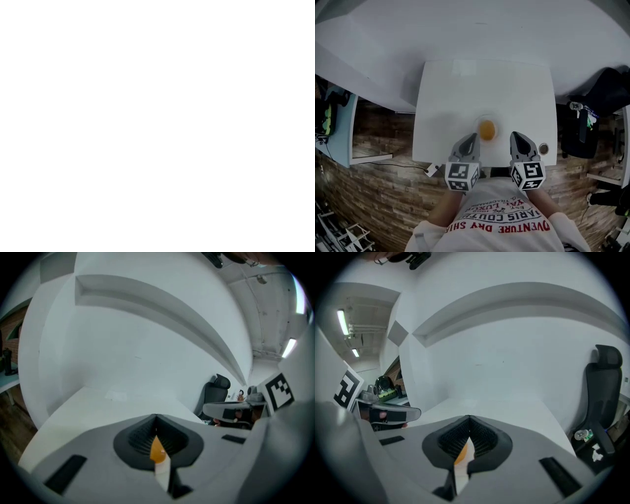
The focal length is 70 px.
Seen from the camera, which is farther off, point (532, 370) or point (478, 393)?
Point (478, 393).

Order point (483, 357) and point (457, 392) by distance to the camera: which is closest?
Point (483, 357).

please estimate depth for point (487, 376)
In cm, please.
Approximately 51.7 centimetres.

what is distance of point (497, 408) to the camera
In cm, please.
About 44.0 centimetres from the camera.

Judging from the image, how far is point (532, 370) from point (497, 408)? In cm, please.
Just about 32.6 centimetres.

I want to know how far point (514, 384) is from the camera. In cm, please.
Depth: 45.1 centimetres.

